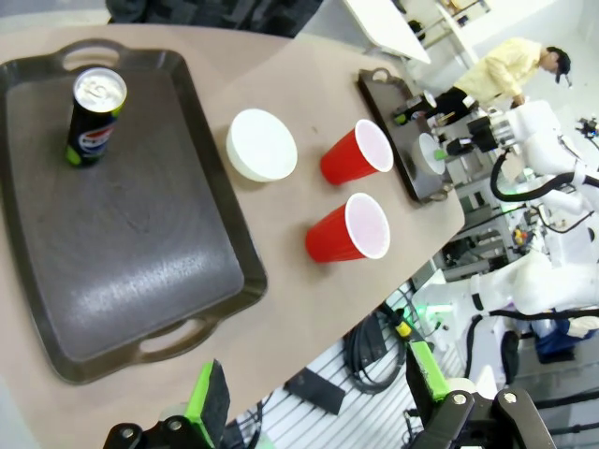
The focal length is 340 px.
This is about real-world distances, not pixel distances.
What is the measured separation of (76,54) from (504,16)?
5375mm

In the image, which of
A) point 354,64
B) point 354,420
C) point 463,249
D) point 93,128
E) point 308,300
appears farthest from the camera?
point 463,249

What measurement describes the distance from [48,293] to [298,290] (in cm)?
38.6

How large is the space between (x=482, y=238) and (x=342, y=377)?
116.71 inches

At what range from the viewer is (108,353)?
324mm

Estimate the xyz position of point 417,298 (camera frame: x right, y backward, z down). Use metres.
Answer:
(0.409, -1.040, 0.218)

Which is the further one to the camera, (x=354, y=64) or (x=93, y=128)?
(x=354, y=64)

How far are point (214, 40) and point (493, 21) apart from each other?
200.78 inches

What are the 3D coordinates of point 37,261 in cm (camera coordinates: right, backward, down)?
(-26.9, -28.7, 3.1)

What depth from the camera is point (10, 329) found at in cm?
25.0

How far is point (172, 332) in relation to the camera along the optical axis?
38.5 centimetres

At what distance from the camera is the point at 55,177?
12.64 inches

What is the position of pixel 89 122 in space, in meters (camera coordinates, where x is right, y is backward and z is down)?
(-0.194, -0.273, -0.105)

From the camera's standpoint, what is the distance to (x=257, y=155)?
493 mm

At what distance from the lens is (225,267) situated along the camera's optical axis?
469mm

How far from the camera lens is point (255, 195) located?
0.546 metres

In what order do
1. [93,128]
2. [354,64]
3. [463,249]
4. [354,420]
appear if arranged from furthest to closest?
[463,249]
[354,64]
[354,420]
[93,128]

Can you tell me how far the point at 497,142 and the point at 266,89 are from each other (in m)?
0.572

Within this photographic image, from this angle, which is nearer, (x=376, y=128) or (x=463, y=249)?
(x=376, y=128)

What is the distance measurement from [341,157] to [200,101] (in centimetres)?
26.5

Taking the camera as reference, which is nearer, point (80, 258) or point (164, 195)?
point (80, 258)

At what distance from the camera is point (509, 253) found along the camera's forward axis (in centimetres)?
271.9

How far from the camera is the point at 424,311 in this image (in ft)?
3.380
